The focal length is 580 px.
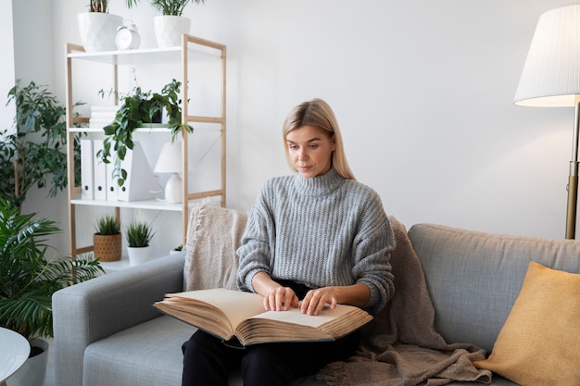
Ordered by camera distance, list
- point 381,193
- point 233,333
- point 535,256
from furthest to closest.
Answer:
point 381,193 → point 535,256 → point 233,333

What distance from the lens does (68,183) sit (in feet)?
9.72

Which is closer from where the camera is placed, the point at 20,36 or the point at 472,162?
the point at 472,162

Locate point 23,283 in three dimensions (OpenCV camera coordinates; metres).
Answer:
(-0.97, 0.33, 2.13)

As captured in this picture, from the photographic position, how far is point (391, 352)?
162 cm

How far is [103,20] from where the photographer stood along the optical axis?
2793 mm

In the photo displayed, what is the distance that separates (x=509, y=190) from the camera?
2.29 meters

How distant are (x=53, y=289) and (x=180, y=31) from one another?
4.14ft

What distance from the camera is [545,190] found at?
7.30 ft

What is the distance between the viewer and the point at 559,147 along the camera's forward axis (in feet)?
7.19

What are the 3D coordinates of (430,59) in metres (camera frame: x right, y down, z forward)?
(0.57, -0.54, 2.36)

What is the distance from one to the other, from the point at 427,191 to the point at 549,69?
0.78m

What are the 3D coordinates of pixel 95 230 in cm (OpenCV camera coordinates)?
(-108, 21, 326)

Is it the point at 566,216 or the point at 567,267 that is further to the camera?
the point at 566,216

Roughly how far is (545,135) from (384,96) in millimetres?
654

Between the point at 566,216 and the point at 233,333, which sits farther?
the point at 566,216

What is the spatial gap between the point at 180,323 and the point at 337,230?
0.63 metres

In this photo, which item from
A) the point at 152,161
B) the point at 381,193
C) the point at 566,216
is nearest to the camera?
the point at 566,216

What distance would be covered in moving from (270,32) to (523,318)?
171 cm

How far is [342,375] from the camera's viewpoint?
150 cm

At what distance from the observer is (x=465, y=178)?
2.35m

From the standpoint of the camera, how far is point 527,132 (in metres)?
2.23

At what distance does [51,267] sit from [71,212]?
802 mm
